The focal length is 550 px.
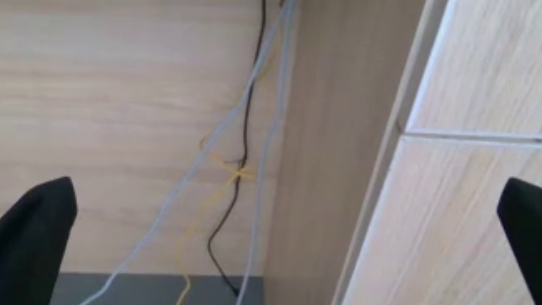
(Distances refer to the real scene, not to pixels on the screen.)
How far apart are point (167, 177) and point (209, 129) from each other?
0.146 meters

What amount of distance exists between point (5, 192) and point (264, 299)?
589 mm

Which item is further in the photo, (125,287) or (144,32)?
(125,287)

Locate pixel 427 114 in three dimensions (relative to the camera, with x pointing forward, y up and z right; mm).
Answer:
(335, 20, 91)

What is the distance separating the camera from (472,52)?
1.022ft

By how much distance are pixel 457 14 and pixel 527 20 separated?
0.110ft

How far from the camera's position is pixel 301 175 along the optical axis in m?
0.792

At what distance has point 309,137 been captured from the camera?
0.747 m

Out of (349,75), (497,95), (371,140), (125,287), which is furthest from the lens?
(125,287)

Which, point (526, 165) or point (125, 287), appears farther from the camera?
point (125, 287)

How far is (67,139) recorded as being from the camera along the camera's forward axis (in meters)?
1.040

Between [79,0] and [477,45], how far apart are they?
71.6 centimetres

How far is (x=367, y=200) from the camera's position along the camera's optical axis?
0.461 meters

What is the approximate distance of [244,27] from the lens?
0.905 meters

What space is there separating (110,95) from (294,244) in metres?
0.419

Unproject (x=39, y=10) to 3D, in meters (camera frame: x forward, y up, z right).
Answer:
(0.887, 0.214, -0.356)

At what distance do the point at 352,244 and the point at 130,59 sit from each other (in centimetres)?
59.6

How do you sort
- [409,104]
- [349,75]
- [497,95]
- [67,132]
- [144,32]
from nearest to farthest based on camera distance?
[497,95]
[409,104]
[349,75]
[144,32]
[67,132]

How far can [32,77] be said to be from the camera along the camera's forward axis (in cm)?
95.8

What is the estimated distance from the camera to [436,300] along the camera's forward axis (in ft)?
1.502

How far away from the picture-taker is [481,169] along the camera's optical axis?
1.215 feet

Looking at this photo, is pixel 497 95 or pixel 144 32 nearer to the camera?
pixel 497 95

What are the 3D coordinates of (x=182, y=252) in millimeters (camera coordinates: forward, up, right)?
(1237, -230, -197)
